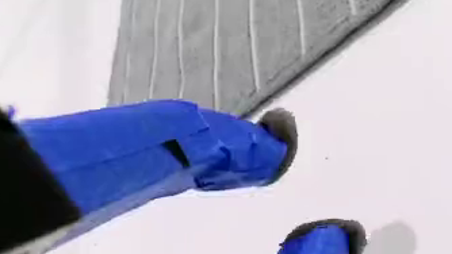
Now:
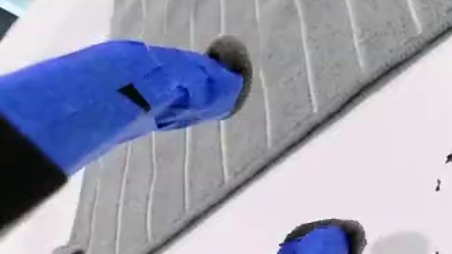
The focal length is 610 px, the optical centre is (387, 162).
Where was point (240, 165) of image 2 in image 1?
[272, 72]
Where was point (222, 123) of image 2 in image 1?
[252, 26]
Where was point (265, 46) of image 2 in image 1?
out of view
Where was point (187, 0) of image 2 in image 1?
out of view
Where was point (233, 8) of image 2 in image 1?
out of view
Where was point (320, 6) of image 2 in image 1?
out of view
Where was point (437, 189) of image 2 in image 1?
out of view
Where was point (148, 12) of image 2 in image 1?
out of view
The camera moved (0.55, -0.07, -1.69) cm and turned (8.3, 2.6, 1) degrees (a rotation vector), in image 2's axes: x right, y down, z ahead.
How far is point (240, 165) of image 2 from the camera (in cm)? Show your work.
Match in image 1: (272, 72)
Lens distortion: small
Without the rotation = (272, 72) rotated by (-8.3, -2.6, -1) degrees = (244, 163)
Shift in x = 244 - 240 = 4 px, too small to triangulate
Estimated depth: about 24.0 cm
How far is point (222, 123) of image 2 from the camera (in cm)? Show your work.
Match in image 1: (252, 26)
Lens distortion: small
Without the rotation = (252, 26) rotated by (-8.3, -2.6, -1) degrees = (224, 118)
Shift in y = 118 - 123 = -5 px, too small to triangulate
Estimated depth: about 26.4 cm
